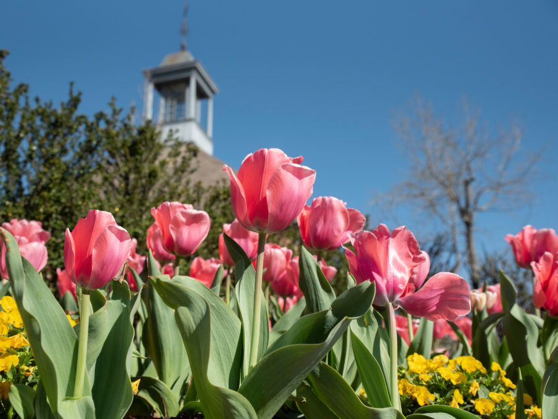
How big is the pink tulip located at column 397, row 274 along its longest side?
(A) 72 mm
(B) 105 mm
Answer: B
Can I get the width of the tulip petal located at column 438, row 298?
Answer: 35 mm
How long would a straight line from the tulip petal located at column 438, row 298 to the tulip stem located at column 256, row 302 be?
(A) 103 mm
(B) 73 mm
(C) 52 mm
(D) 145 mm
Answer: D
